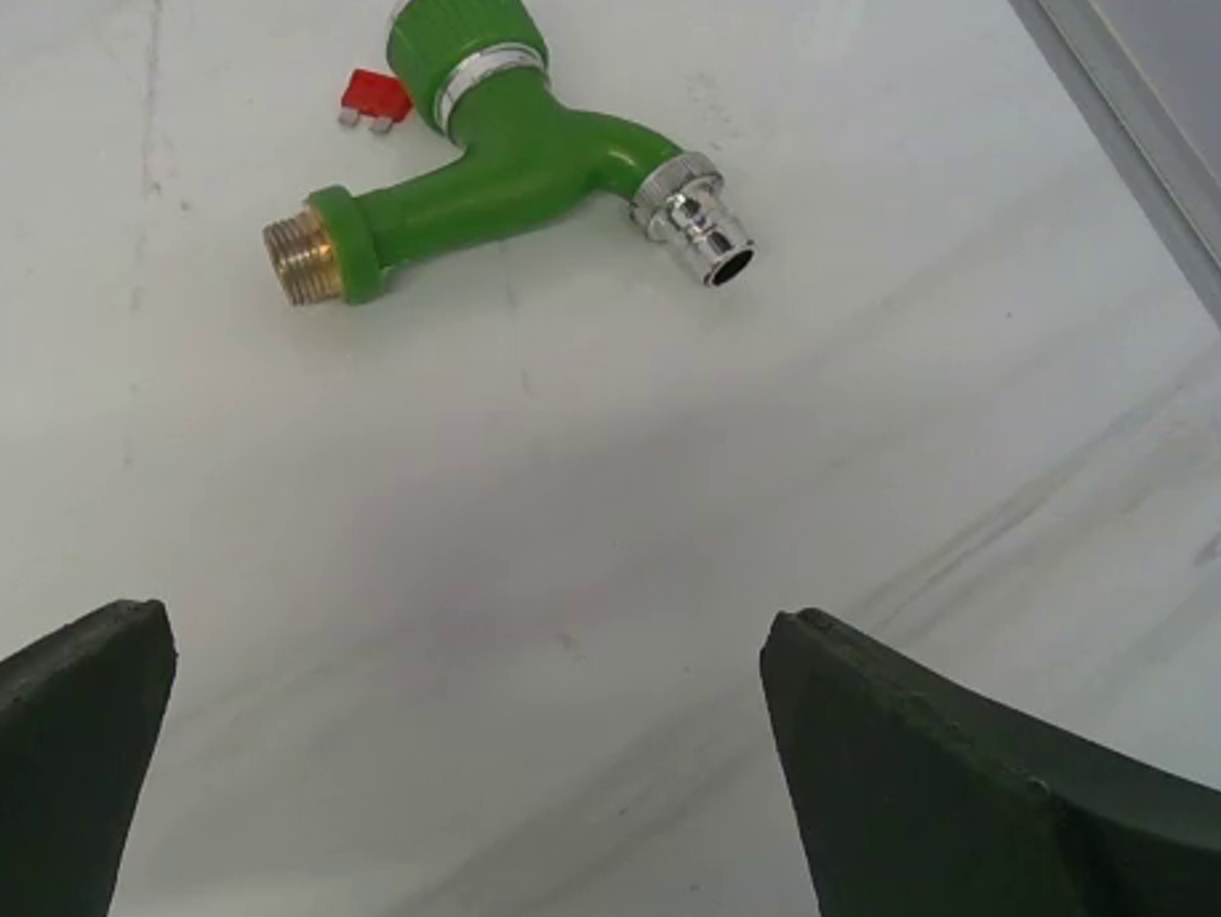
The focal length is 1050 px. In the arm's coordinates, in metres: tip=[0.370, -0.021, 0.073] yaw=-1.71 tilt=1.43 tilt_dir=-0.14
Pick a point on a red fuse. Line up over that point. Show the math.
Red fuse: at (371, 97)
Where the gripper would land: (453, 764)
Gap right in the image ≈ -0.026 m
Gap up in the image ≈ 0.180 m
Image right, in the arm's axes = (cos(yaw), sin(yaw)) = (cos(-1.71), sin(-1.71)) = (-0.139, -0.990)
Image up, in the arm's axes = (-sin(yaw), cos(yaw)) = (0.990, -0.139)
Move = gap right × image right + gap up × image up = -0.026 × (-0.139, -0.990) + 0.180 × (0.990, -0.139) = (0.182, 0.001) m
Goal = tip + move = (0.370, -0.021) + (0.182, 0.001) = (0.552, -0.020) m
Distance to move = √(0.182² + 0.001²) = 0.182 m
Already lined up (within 0.02 m)? 0.182 ≥ 0.02, so no
